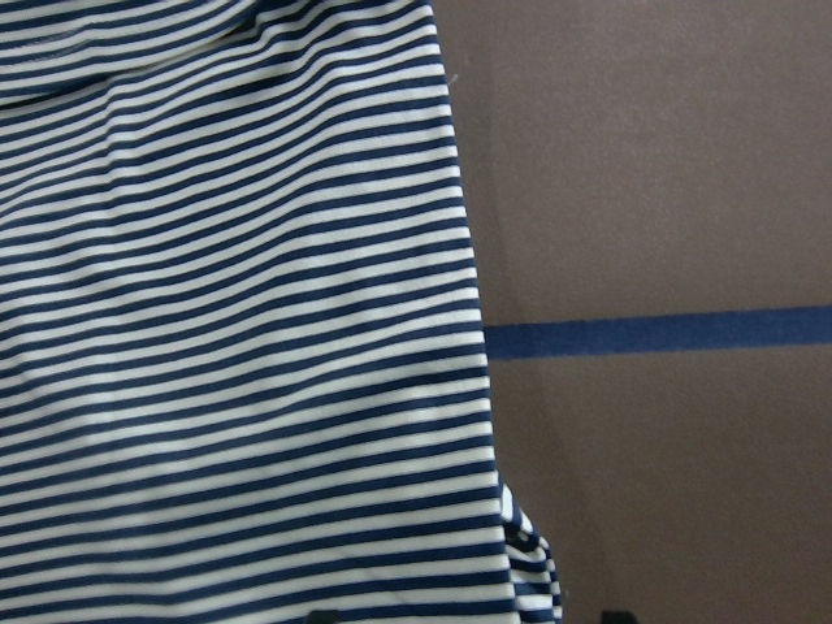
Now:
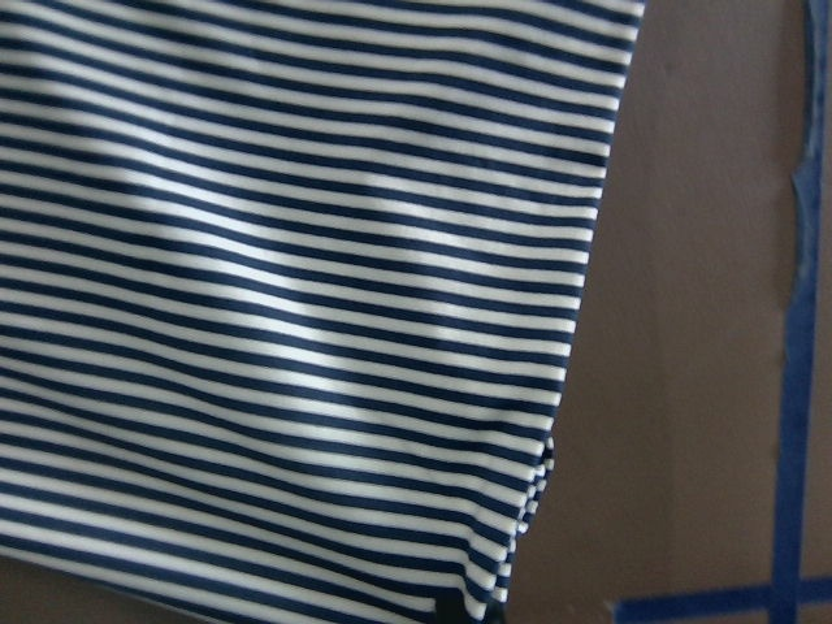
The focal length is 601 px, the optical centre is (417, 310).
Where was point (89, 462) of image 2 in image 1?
out of view
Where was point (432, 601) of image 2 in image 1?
out of view
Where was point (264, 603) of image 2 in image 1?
out of view
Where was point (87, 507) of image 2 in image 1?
out of view
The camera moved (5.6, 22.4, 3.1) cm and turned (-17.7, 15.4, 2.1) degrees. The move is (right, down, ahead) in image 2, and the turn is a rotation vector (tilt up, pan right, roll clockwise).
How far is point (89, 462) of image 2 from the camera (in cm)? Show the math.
Same point in image 1: out of view, so can't triangulate
Depth by eye ≈ 18.8 cm
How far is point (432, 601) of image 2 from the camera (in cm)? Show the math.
Same point in image 1: out of view, so can't triangulate
Depth by eye ≈ 18.4 cm
